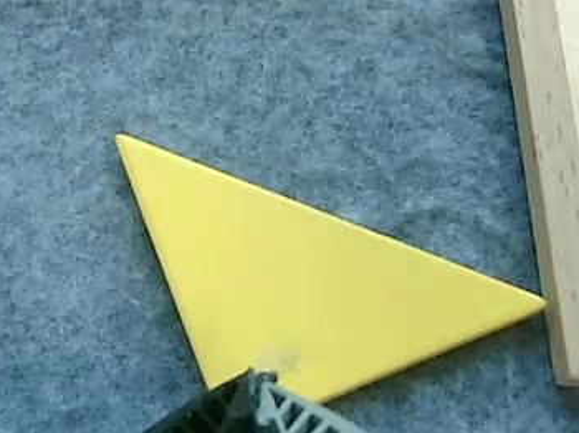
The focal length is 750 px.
**How far away does the yellow triangle seen at x=301, y=285 sit from the point where this was shot?**
Approximately 5.7 inches

**Can you tell me whether the point at x=533, y=418 or the point at x=321, y=86 is closer to the camera?**
The point at x=533, y=418

**What is the depth value of the point at x=334, y=131?**
Approximately 6.5 inches

